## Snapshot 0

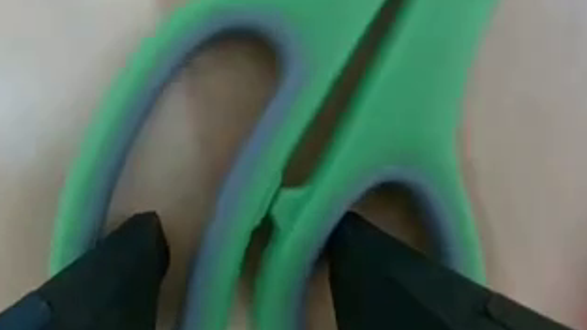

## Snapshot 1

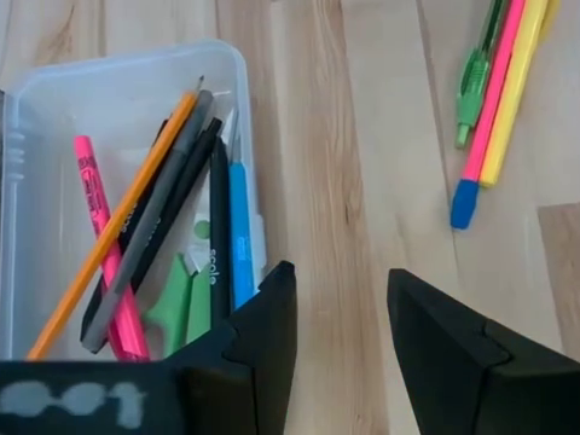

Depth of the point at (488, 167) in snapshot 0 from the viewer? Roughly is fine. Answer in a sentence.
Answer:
The depth is 10cm.
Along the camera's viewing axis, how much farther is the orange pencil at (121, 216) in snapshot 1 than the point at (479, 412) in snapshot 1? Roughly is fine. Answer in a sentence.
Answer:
The gap is 15cm.
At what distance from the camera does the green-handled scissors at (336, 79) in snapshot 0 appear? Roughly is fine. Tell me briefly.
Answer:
Roughly 10cm from the viewpoint.
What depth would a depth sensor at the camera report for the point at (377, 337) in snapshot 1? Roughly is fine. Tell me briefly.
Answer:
20cm, roughly.
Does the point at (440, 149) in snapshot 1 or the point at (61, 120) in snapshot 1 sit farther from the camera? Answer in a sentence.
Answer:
The point at (61, 120) in snapshot 1 is deeper.
